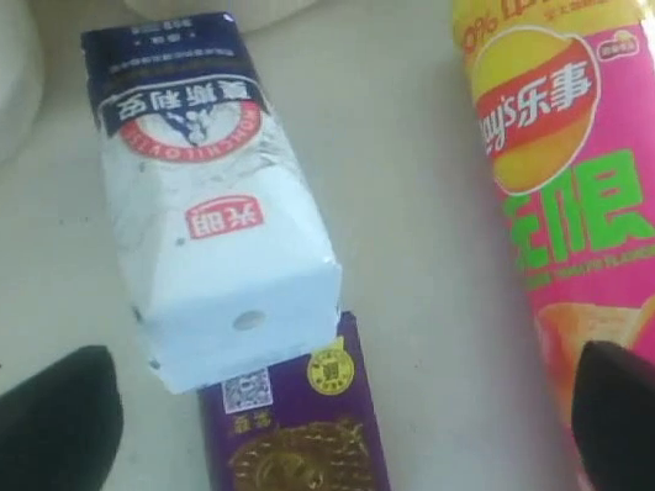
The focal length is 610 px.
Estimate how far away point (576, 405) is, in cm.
11.2
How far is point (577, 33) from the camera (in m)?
0.17
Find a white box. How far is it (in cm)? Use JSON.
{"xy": [212, 210], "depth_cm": 13.6}
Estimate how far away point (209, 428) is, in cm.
16.5
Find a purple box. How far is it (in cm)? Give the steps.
Location: (305, 481)
Endpoints: (211, 481), (382, 451)
Size in pixels = sqrt((382 - 211)^2 + (481 - 451)^2) = 174 px
Real size ≈ 4.7 cm
Depth = focal length * real size / size in pixels = 610 * 4.7 / 174 = 16.5 cm
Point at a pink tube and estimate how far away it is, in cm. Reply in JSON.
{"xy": [589, 210], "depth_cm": 17.2}
